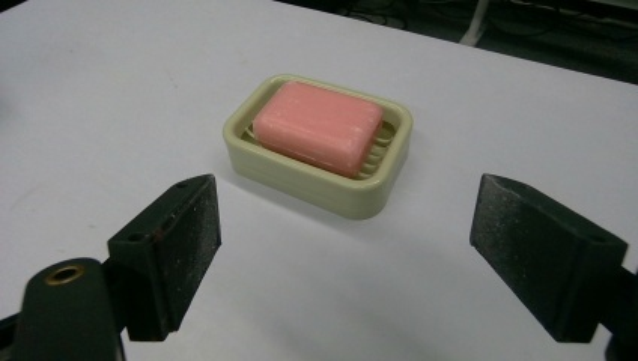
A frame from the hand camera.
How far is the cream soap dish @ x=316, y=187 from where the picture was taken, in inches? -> Approximately 8.3 inches
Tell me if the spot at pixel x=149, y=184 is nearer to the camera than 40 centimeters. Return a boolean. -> True
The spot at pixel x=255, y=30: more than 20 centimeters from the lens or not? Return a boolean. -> True
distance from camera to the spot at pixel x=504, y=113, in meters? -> Approximately 0.270 meters
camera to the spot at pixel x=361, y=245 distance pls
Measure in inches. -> Approximately 8.1 inches
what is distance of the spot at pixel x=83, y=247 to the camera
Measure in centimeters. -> Approximately 21.8 centimeters
